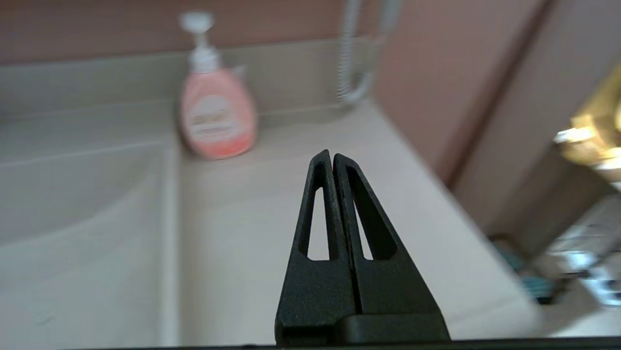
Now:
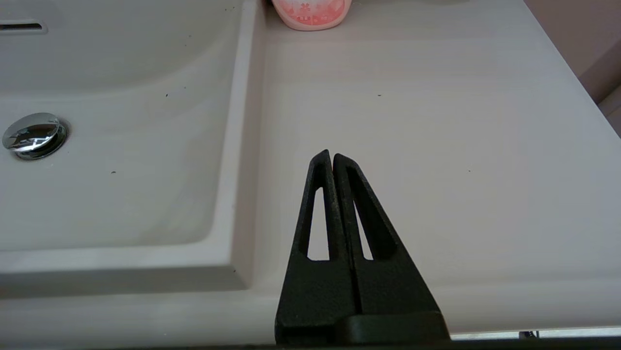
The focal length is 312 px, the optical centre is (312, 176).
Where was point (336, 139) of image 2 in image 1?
[256, 251]
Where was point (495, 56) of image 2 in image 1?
[366, 159]
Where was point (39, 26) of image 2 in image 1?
out of view
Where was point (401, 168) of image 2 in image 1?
hidden
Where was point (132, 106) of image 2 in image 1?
[59, 250]
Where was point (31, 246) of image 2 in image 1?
out of view
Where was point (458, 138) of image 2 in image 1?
hidden
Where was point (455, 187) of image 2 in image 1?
hidden
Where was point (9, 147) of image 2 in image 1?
out of view
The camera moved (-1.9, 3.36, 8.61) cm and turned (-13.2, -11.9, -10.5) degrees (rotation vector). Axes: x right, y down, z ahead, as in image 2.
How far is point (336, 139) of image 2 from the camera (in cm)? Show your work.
Same point in image 1: (256, 251)
Lens distortion: small
With the camera's turn undone = (256, 251) rotated by (13.2, 11.9, 10.5) degrees = (316, 172)
Parallax in y = 172 - 139 = 33 px
Pixels from centre = 172 - 176 = -4 px
Depth = (focal length * move down - pixels from centre * move ahead) / parallax = (312 * 3.36 - (-4) * 8.61) / 33 = (1048.32 - (-34.44)) / 33 = 1082.76 / 33 = 32.8 cm
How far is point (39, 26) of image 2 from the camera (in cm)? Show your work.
Same point in image 1: out of view, so can't triangulate
Estimated depth: about 38.4 cm
